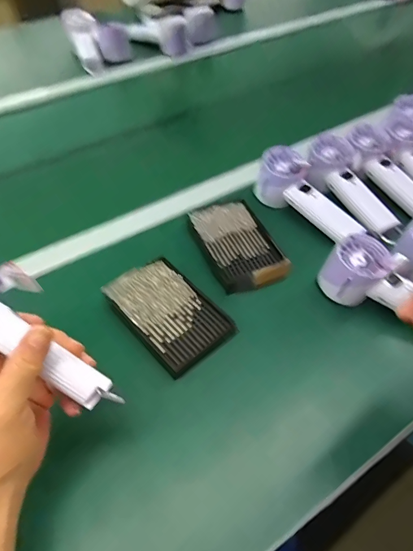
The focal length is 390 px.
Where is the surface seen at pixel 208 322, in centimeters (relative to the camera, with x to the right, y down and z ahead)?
(0.3, 5.4, 44.2)

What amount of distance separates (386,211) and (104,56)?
732 mm

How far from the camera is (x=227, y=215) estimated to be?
54.9cm

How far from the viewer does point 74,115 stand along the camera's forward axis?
3.449ft

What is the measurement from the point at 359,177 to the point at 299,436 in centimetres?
38.3

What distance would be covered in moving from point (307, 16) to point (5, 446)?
1766mm

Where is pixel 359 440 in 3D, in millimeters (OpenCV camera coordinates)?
(192, 208, 478)

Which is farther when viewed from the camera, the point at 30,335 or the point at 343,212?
the point at 343,212

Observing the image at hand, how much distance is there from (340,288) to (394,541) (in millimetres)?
319

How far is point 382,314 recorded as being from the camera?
0.45m

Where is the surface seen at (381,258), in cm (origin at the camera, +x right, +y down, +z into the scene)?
(20.2, -1.9, 45.2)

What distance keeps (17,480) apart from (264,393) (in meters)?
0.33

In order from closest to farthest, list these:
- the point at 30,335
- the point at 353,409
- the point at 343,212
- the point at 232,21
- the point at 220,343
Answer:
the point at 30,335
the point at 220,343
the point at 353,409
the point at 343,212
the point at 232,21

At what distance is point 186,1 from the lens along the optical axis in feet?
3.90

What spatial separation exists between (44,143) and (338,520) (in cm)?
103.7

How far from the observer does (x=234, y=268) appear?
0.50 m

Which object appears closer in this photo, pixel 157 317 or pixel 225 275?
pixel 157 317

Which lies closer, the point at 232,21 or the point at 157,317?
the point at 157,317

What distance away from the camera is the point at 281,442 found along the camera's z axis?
50.6 cm

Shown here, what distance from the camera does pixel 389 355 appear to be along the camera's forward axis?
0.46m

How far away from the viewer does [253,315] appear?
525 mm

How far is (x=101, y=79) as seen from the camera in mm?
907

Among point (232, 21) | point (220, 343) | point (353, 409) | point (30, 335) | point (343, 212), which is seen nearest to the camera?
point (30, 335)
